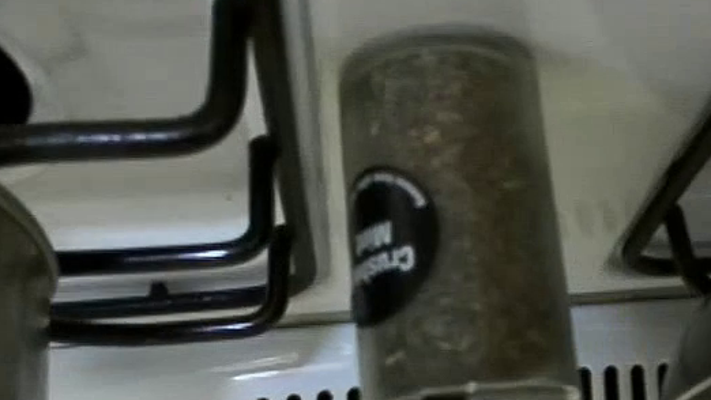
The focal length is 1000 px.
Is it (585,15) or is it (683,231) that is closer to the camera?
(585,15)

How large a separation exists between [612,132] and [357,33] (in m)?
0.08

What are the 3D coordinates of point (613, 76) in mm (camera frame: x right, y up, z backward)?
(59, 29, -229)

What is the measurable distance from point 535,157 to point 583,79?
0.105ft

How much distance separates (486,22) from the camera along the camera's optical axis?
208mm

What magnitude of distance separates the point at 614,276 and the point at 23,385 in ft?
0.76

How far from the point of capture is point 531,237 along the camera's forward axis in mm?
198

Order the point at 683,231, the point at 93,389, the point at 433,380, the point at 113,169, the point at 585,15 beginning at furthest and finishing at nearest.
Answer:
1. the point at 93,389
2. the point at 683,231
3. the point at 113,169
4. the point at 585,15
5. the point at 433,380

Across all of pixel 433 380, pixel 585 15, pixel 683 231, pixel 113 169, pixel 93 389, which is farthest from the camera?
pixel 93 389

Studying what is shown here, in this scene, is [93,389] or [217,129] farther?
[93,389]

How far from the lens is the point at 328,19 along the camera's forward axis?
0.681 feet

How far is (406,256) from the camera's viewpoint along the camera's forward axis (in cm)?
19.5

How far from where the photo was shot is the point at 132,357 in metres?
0.37

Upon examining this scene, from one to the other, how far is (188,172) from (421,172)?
8.7 cm

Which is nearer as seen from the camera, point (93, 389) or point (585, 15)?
point (585, 15)

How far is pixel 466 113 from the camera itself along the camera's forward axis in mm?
206

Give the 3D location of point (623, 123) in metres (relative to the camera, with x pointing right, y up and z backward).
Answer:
(0.068, 0.020, -0.251)

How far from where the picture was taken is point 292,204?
274 millimetres

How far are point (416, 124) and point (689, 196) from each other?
0.14m

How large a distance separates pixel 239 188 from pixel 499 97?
0.312ft

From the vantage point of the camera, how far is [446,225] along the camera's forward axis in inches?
7.67

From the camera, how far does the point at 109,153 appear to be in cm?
18.8

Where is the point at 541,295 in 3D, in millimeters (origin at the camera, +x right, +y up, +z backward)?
(36, -19, -193)
